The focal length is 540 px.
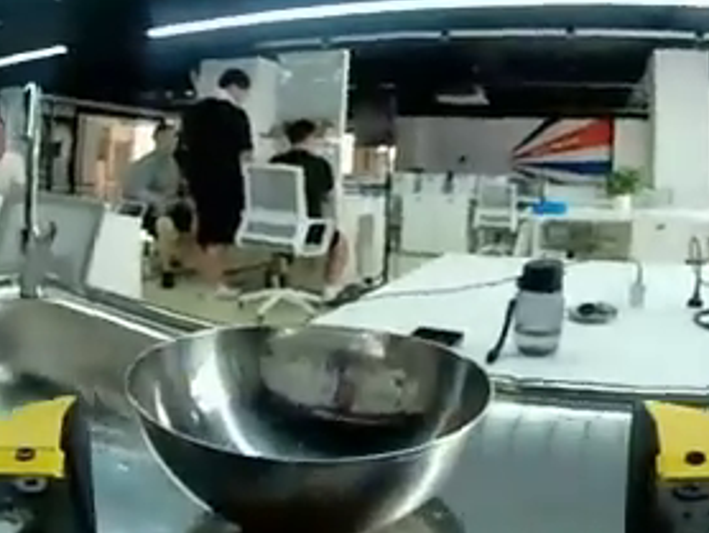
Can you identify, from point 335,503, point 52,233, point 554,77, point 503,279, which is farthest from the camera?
point 554,77

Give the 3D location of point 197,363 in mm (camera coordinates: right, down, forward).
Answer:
(-101, 66, 339)

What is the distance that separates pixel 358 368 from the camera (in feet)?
1.147

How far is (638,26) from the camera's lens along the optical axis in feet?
13.627

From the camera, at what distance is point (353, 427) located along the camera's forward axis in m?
0.338

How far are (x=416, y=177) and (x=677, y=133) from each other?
8.326ft

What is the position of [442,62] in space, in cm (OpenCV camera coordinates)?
(86.0, -195.6, 489.8)

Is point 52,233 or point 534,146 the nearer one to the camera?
point 52,233

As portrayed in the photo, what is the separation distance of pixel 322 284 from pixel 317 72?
2.055 metres

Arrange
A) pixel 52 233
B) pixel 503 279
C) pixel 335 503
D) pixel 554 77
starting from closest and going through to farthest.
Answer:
pixel 335 503 < pixel 52 233 < pixel 503 279 < pixel 554 77

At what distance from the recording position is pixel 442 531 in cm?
28.4

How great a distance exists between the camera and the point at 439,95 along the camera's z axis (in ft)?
16.192

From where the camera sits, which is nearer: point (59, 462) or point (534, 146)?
point (59, 462)

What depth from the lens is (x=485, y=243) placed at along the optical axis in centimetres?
487.2

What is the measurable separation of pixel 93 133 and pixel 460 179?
3.698 m

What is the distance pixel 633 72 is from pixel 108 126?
535.6 cm

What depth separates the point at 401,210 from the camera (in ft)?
16.372

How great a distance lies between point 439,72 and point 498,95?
0.615m

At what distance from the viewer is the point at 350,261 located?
13.989ft

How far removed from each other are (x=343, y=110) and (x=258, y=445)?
458.9cm

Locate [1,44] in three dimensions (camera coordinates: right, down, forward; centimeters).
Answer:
(-422.5, -235.8, 496.0)

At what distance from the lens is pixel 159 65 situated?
5114 mm

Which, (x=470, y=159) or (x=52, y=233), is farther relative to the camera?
(x=470, y=159)
